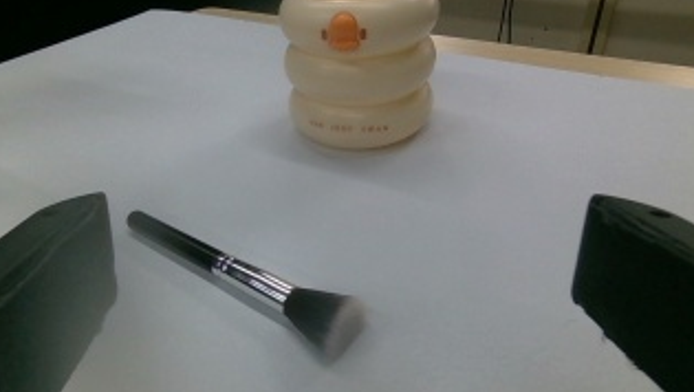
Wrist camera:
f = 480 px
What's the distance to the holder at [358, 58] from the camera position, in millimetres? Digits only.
285

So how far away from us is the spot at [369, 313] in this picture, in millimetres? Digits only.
215

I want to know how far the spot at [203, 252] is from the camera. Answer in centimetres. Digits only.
23.5

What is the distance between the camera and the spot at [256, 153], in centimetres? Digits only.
33.0

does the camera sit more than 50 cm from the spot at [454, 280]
no

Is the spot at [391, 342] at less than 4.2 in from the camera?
no

